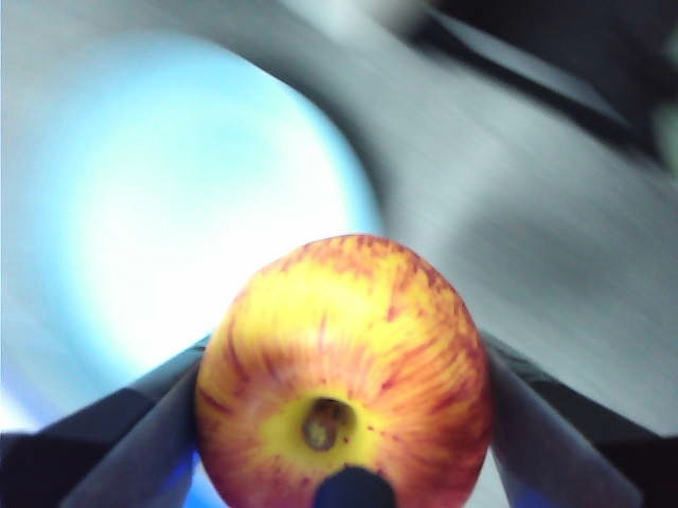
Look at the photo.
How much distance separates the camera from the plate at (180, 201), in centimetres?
26.6
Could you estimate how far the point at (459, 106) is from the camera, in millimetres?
235
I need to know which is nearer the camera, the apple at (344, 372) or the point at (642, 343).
apple at (344, 372)
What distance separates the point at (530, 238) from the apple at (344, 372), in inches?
6.4
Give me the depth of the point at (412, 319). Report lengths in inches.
3.6
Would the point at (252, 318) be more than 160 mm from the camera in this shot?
no
